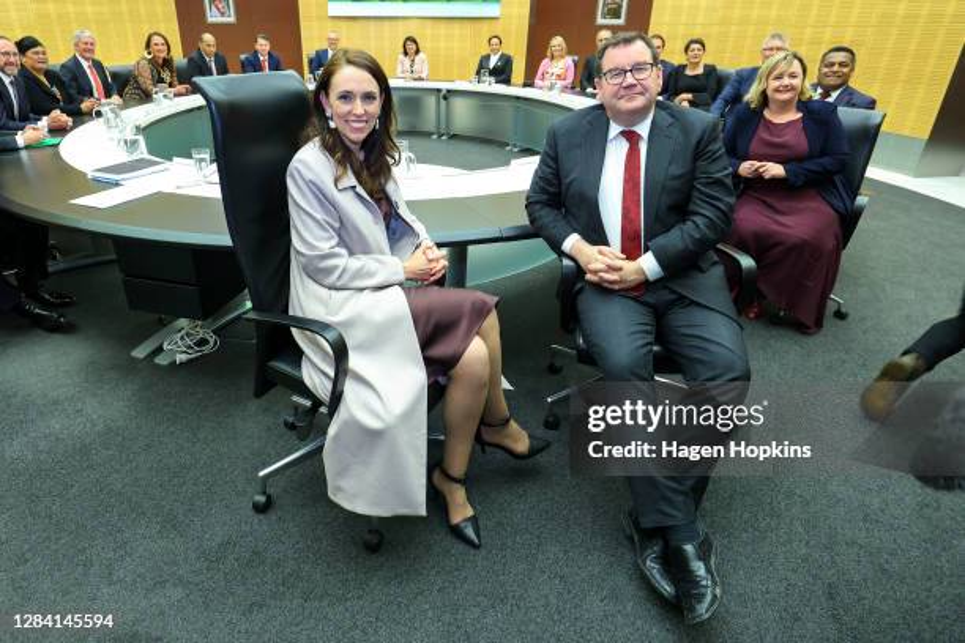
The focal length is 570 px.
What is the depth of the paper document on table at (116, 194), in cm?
199.8
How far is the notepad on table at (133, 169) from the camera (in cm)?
223.8
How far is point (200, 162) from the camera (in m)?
2.281
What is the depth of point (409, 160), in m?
2.566
